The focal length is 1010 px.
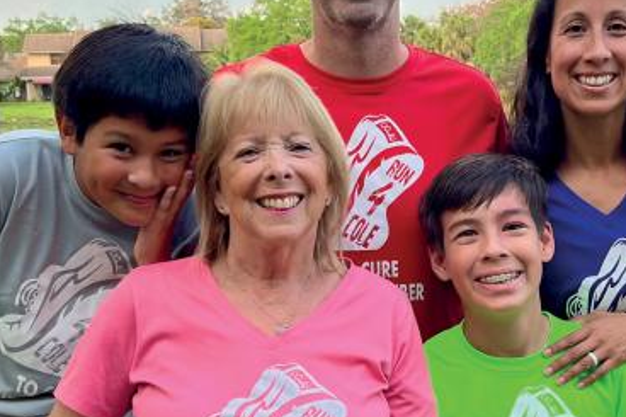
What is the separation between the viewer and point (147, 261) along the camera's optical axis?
2.49 m

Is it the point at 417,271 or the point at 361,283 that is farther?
the point at 417,271

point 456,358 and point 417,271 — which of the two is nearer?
point 456,358

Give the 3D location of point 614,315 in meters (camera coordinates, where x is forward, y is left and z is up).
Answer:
(2.58, -0.78, -0.28)

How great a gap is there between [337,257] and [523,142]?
0.87 meters

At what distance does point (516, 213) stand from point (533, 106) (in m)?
0.55

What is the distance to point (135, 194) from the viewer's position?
2442 millimetres

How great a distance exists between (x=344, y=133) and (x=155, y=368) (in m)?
1.20

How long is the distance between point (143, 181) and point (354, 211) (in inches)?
35.1

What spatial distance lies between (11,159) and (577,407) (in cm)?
151

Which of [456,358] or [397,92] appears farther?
[397,92]

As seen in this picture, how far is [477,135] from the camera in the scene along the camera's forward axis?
319 cm

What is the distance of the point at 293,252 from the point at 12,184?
72cm

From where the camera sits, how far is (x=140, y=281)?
88.3 inches

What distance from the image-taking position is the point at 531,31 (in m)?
2.98

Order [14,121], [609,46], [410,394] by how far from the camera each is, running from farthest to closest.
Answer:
[14,121] → [609,46] → [410,394]

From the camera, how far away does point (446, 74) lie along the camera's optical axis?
3215mm

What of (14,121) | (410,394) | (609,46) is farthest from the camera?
(14,121)

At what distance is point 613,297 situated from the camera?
8.78 ft

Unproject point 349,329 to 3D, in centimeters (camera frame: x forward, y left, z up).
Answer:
(218, -8, -26)

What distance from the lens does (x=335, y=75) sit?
3.16 metres

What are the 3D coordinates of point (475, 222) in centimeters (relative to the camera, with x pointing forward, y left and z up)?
(257, -42, -3)

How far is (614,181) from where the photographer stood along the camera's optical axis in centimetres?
279
